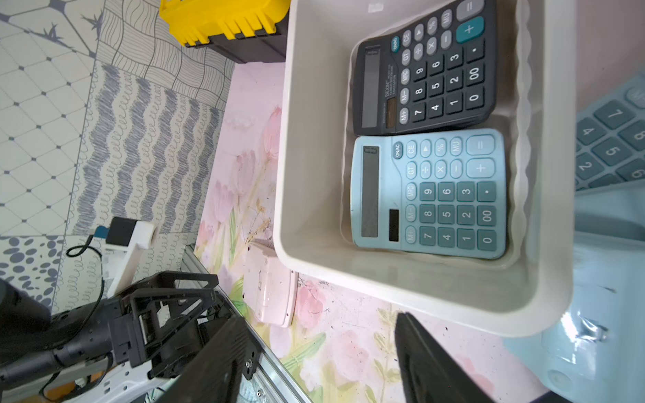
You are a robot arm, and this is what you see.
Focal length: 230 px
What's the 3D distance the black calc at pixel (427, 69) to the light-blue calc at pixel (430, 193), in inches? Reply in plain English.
Close to 4.9 inches.

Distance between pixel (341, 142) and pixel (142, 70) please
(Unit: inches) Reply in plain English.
It's about 20.0 inches.

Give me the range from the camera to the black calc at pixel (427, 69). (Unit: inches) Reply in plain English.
About 9.7 inches.

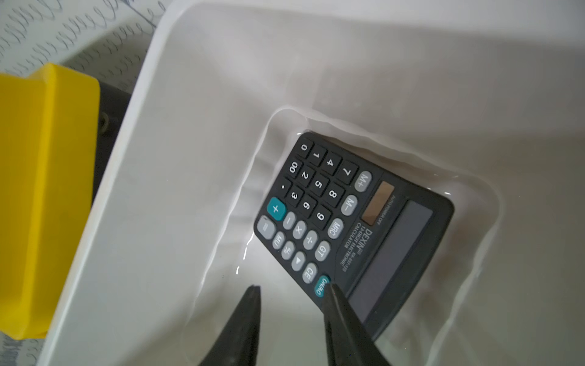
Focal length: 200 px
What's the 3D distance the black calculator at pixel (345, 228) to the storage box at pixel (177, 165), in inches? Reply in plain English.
Close to 5.0 inches.

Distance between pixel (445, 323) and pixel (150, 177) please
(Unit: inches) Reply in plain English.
It's about 9.3 inches.

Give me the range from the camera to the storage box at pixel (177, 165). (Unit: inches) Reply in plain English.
About 5.3 inches.

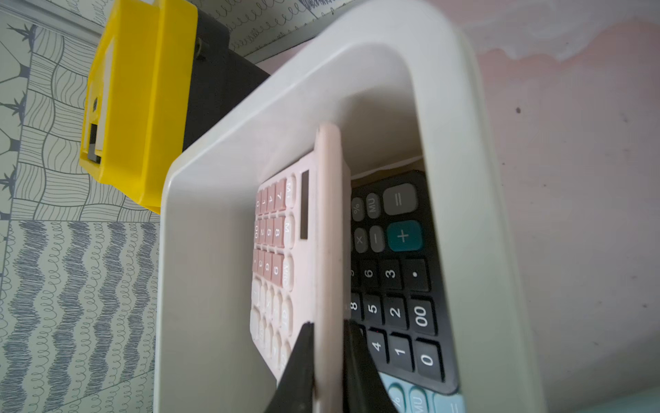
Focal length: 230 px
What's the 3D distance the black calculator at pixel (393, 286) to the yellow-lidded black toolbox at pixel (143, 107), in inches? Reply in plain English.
Close to 9.2 inches.

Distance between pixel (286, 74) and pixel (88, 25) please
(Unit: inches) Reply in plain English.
It's about 23.1 inches.

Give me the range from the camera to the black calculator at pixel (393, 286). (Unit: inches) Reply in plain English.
About 5.9 inches.

